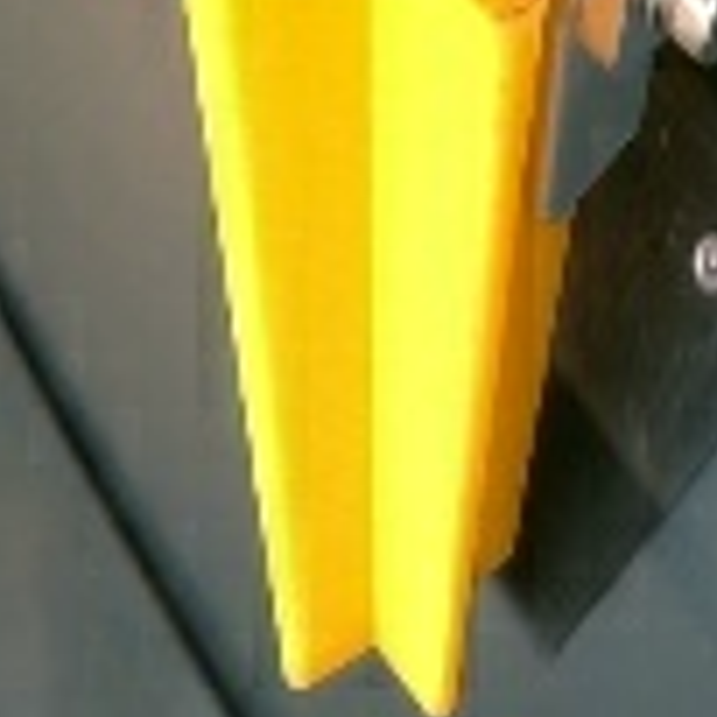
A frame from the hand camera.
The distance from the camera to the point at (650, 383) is 27.1 centimeters.
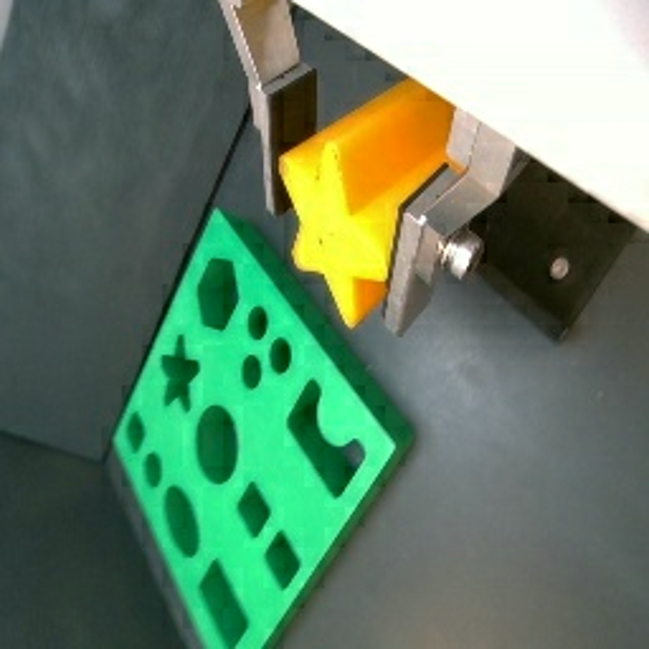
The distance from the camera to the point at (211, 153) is 41.8 centimeters.
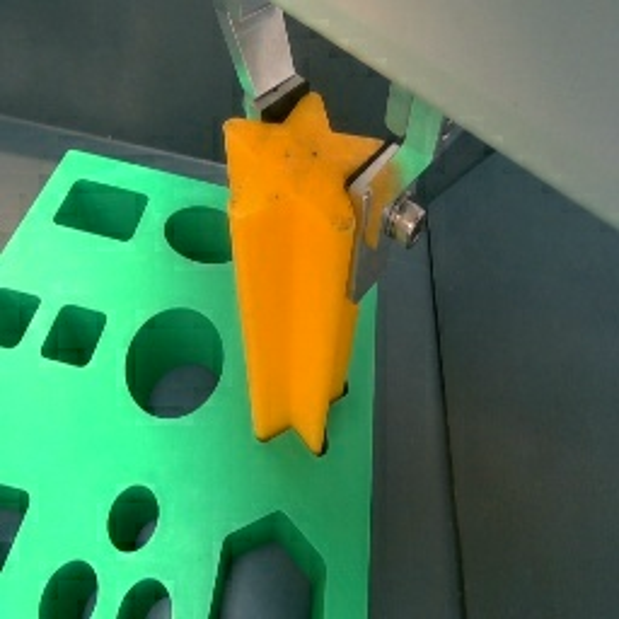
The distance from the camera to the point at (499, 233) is 28.7 centimeters.
